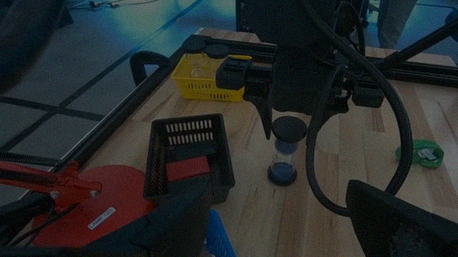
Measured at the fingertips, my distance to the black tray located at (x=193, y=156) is 32cm.
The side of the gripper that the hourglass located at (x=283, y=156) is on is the right.
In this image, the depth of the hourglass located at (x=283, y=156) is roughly 35cm.
